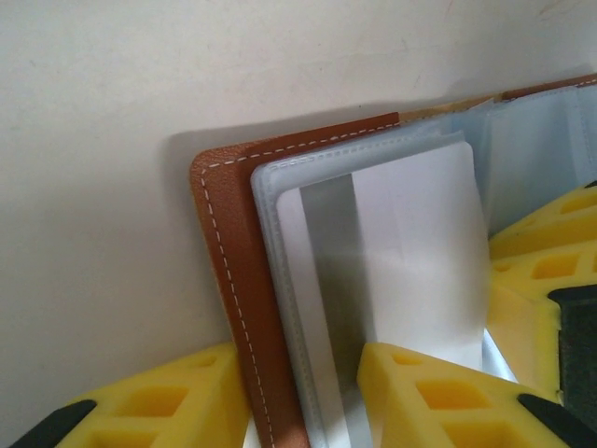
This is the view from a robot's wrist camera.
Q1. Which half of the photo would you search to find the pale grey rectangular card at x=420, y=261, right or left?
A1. right

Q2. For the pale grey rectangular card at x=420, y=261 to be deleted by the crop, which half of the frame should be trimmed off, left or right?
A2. right

